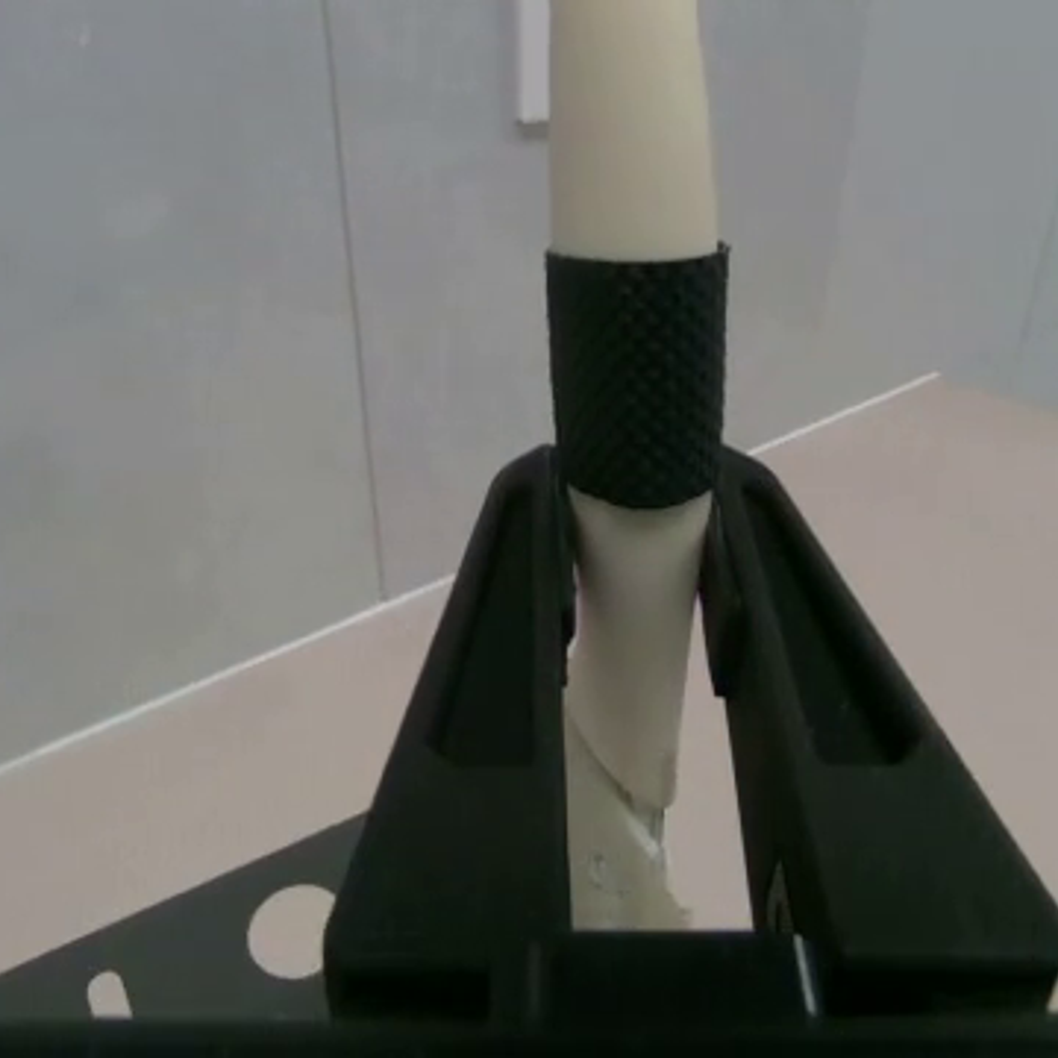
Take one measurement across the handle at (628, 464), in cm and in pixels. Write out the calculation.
Physical size ~ 1.7 cm
Opposite edges: (559, 464), (718, 464)
Apparent size = 718 - 559 = 159 px
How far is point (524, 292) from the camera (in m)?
0.474
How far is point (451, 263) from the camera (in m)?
0.442
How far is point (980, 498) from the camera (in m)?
0.622
